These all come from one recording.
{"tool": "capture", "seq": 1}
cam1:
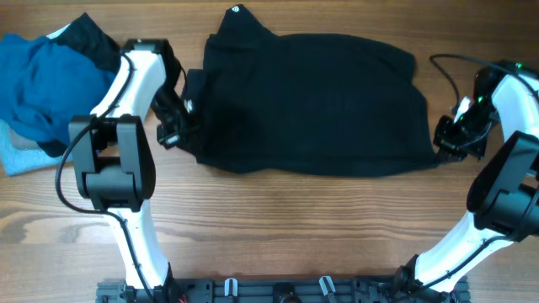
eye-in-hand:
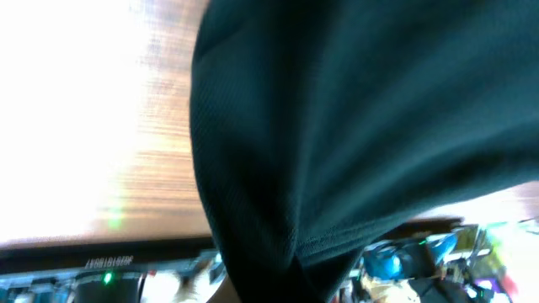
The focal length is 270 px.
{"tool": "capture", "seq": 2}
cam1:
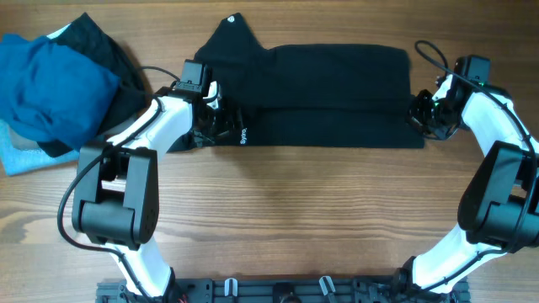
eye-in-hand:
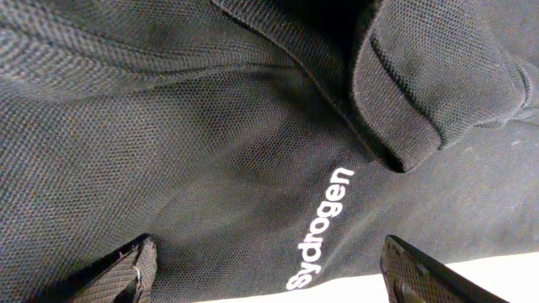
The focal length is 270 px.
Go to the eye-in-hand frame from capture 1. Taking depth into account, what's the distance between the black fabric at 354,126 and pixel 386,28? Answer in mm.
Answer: 55 millimeters
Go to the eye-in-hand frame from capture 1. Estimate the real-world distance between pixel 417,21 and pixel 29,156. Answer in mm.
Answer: 203 millimeters
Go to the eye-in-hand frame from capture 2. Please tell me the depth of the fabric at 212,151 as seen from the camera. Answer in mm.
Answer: 91 millimeters
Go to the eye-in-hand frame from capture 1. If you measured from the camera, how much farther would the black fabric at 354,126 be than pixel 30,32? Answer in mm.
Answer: 60 millimeters
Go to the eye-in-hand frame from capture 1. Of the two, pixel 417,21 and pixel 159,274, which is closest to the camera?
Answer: pixel 417,21
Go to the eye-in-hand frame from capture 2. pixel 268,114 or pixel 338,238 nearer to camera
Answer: pixel 268,114
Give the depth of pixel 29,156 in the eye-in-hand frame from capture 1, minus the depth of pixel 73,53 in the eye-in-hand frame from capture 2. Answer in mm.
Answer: 87 millimeters
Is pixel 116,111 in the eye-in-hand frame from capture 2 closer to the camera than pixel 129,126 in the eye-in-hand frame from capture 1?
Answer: yes
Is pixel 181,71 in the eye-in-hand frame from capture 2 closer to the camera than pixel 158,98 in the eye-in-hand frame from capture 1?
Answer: yes
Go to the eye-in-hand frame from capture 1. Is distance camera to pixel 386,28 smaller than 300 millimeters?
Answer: yes
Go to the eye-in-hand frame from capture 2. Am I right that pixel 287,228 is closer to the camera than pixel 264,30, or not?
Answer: no
